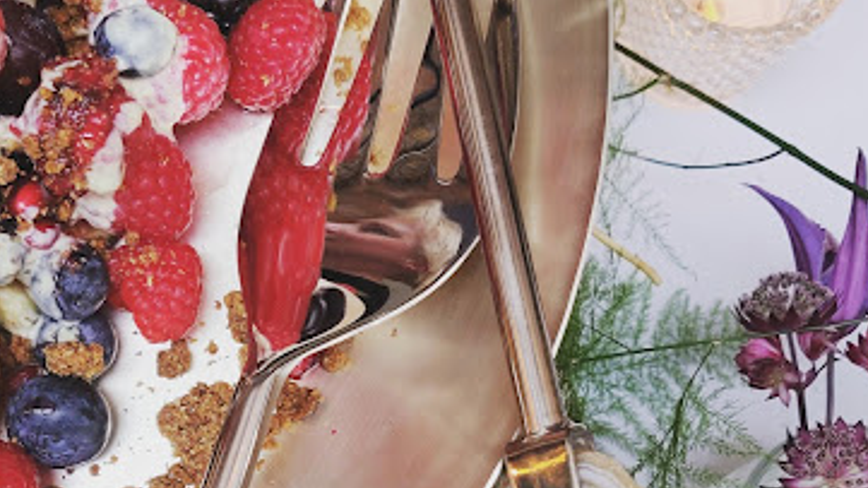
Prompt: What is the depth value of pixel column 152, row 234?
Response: About 41.8 cm.

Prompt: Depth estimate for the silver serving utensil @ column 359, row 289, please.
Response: Somewhere near 41.0 cm.

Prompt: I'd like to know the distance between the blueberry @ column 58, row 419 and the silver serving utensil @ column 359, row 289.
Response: roughly 6.5 cm

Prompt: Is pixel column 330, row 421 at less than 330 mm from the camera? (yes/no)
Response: no

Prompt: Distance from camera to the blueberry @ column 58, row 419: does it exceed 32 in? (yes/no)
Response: no

